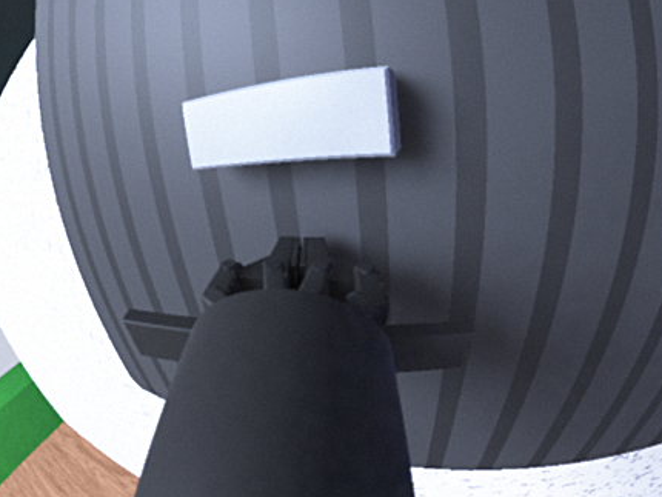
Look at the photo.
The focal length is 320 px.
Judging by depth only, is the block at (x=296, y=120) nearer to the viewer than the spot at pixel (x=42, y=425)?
yep

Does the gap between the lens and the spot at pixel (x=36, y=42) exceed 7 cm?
yep

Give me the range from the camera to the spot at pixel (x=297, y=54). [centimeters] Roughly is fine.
The spot at pixel (x=297, y=54) sits about 10 cm away.

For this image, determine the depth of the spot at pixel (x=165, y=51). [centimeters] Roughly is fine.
Approximately 12 cm.

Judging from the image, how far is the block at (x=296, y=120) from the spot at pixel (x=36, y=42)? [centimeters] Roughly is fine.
Around 26 cm, point to point.

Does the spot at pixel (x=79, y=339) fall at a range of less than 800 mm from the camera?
yep

